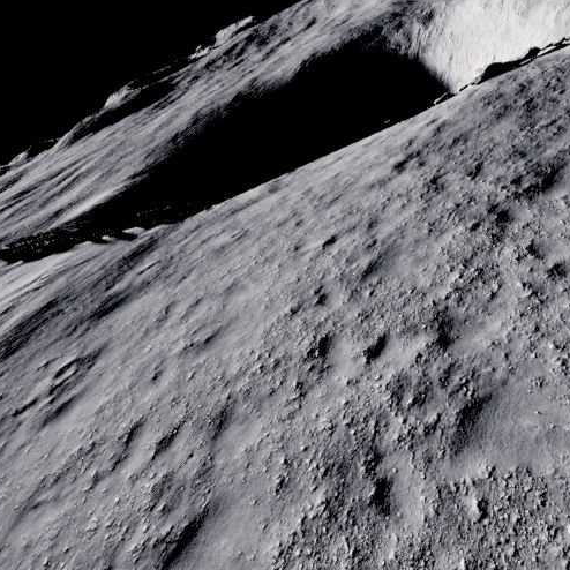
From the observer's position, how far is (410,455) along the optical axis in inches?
184

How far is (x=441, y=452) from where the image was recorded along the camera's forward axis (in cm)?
450

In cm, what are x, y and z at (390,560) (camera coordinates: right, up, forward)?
(115, -295, 397)

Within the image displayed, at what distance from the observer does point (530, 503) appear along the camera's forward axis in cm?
371

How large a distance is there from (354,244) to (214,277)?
445 cm

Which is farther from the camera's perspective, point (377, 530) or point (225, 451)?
point (225, 451)

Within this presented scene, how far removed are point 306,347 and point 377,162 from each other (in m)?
7.98

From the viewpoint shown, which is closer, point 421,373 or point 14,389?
point 421,373

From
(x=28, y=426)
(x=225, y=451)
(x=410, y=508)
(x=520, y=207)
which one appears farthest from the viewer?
(x=28, y=426)

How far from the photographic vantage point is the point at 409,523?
4128mm

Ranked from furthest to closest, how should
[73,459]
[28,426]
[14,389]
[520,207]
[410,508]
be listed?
1. [14,389]
2. [28,426]
3. [73,459]
4. [520,207]
5. [410,508]

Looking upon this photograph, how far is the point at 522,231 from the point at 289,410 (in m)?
5.41

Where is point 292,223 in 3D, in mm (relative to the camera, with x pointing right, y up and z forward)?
(283, 1960, 11593)

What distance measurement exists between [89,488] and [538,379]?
7521mm

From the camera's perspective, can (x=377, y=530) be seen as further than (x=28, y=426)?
No

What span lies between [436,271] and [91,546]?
7.27 meters

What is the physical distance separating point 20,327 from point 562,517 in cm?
1791

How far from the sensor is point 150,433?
731 cm

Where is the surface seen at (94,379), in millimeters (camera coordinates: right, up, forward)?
(-4754, -2351, 9845)

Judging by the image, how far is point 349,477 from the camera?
4847mm

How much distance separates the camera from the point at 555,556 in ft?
10.9

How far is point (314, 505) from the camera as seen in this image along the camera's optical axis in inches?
189

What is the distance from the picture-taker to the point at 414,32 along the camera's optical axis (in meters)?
74.9
